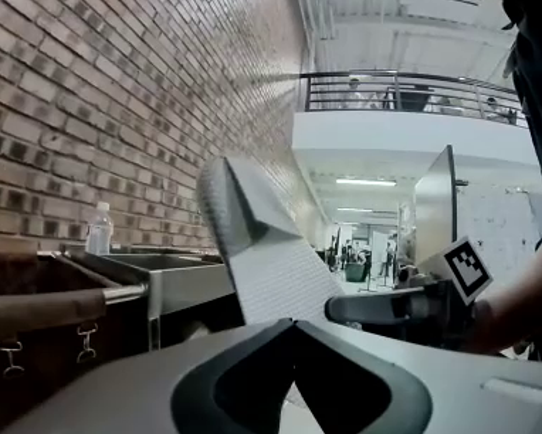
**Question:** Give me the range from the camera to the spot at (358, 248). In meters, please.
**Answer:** Around 5.304 m

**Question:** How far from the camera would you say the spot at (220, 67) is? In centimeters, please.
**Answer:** Around 118.0 cm

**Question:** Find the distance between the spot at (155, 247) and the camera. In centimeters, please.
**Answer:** Around 86.5 cm

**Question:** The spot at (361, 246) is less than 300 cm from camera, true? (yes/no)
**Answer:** No

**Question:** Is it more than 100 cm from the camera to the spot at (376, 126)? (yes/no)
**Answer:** Yes

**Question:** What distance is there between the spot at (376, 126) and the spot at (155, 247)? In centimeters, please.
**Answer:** Around 289.2 cm

